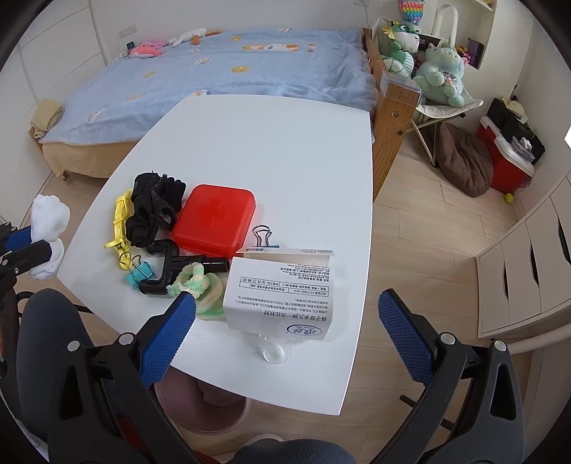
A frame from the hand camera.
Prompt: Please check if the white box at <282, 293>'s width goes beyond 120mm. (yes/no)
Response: no

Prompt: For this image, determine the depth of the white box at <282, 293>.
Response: about 12.3cm

